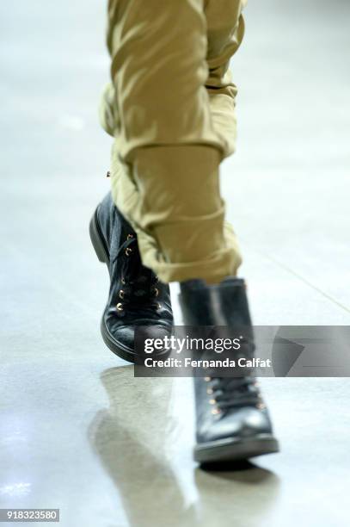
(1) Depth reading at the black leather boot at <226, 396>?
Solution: ~1.83 meters
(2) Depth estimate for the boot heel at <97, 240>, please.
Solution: ~2.30 meters
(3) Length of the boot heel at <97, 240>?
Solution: ~0.08 meters
